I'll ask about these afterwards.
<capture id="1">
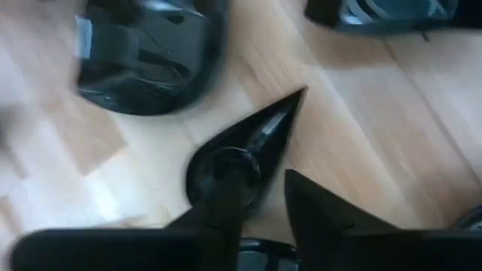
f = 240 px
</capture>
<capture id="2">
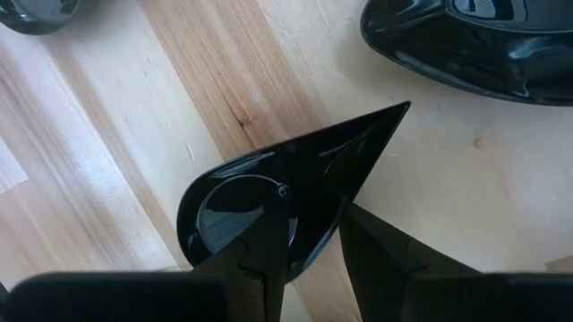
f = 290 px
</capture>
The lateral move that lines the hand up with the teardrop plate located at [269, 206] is 16 millimetres left.
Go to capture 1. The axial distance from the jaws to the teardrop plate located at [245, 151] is 34 millimetres.
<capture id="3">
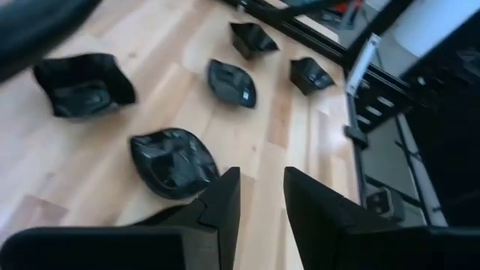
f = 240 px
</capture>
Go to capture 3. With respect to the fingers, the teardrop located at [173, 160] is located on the left.
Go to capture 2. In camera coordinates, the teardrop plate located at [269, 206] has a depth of 98 millimetres.
